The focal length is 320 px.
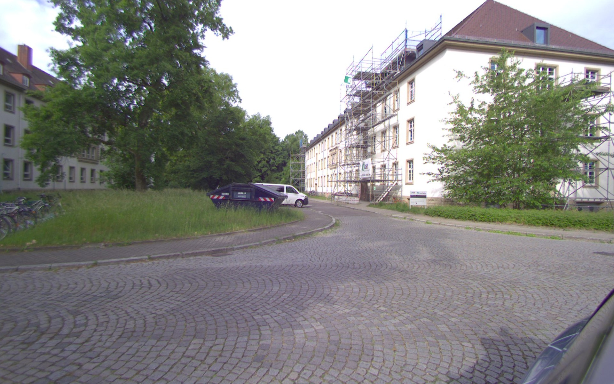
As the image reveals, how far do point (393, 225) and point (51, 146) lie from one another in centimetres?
2547

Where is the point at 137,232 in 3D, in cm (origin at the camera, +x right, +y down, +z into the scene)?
(-475, 123, 914)

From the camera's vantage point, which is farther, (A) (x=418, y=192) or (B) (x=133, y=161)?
(B) (x=133, y=161)

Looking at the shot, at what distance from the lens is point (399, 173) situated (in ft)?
99.4

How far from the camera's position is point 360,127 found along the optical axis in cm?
3711

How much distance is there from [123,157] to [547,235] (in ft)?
105

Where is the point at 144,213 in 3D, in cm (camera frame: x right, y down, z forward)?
(-525, 80, 1049)

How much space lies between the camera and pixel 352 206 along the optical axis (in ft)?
94.8

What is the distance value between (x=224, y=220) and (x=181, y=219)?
6.27 feet

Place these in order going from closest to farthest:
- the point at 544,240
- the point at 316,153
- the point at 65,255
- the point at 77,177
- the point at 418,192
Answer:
the point at 65,255
the point at 544,240
the point at 418,192
the point at 77,177
the point at 316,153

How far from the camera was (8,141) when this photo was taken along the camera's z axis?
114ft

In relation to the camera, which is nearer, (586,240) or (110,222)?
(110,222)

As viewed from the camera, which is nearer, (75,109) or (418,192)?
(418,192)

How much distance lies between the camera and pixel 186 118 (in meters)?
27.5

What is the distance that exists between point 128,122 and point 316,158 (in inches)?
1814

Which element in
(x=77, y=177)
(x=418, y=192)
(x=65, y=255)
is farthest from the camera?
(x=77, y=177)

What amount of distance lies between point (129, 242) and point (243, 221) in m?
4.20

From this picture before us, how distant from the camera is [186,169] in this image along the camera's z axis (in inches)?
1709

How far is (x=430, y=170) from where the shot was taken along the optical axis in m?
24.9

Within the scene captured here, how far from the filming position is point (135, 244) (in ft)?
28.1

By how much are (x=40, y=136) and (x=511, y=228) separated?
3275 centimetres

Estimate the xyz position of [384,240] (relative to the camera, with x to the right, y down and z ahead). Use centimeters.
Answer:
(244, 149, 947)

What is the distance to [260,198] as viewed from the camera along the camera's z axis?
46.6 ft
